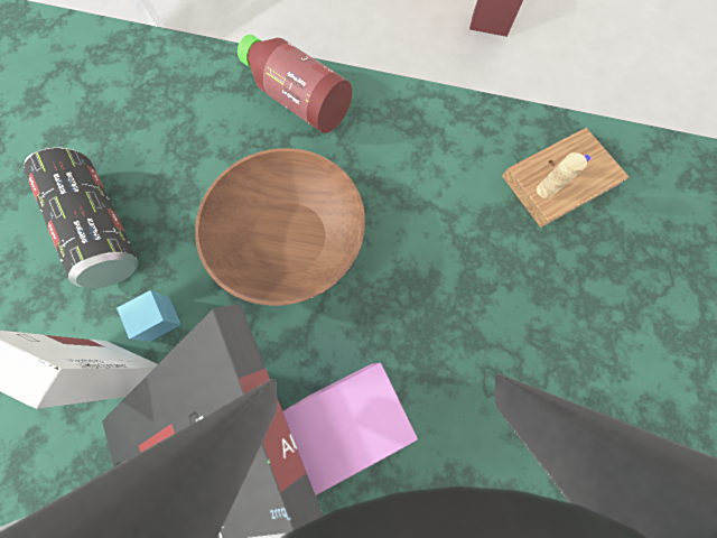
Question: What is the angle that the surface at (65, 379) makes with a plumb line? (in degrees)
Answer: 0

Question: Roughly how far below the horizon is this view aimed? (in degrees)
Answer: 74

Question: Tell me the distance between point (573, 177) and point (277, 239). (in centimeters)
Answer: 28.1

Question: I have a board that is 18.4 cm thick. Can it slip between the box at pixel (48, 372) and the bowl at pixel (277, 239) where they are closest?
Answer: No

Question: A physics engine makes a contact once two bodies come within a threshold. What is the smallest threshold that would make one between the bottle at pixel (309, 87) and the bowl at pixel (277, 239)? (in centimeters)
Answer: 4.0

